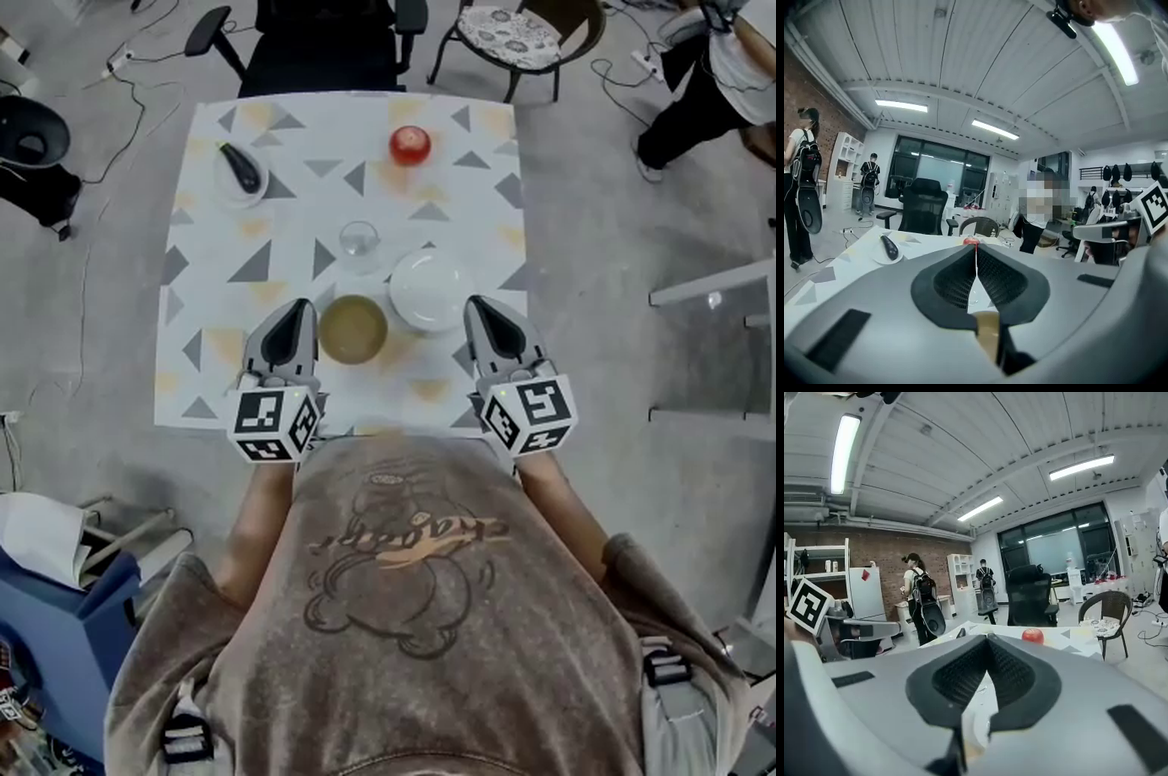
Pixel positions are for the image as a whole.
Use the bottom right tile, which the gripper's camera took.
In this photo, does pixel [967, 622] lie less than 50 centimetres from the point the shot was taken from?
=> no
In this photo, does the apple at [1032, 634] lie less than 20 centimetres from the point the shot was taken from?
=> no
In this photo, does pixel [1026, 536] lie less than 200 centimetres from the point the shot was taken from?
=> no
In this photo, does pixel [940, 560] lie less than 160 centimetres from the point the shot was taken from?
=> no
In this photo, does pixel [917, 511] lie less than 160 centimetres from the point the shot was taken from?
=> no
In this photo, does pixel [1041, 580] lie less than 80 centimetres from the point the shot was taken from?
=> no
